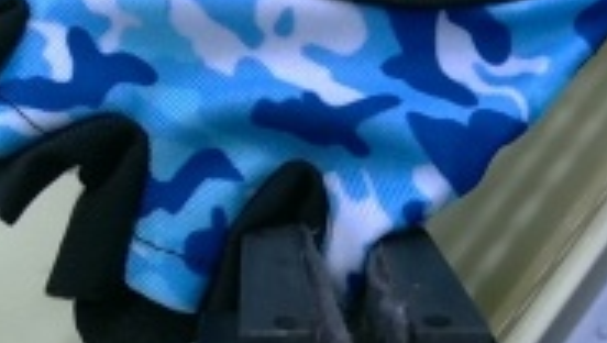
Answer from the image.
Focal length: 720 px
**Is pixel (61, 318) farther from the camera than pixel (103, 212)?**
yep

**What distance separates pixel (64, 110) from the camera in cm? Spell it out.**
nine centimetres

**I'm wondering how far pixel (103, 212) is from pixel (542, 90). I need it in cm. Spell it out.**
five centimetres

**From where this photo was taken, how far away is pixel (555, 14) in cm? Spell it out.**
nine centimetres

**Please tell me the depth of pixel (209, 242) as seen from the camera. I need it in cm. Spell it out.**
nine centimetres

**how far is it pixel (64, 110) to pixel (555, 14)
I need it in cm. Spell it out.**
six centimetres

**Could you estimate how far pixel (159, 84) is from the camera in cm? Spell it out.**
nine centimetres

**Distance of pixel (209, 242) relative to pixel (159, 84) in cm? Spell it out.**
two centimetres

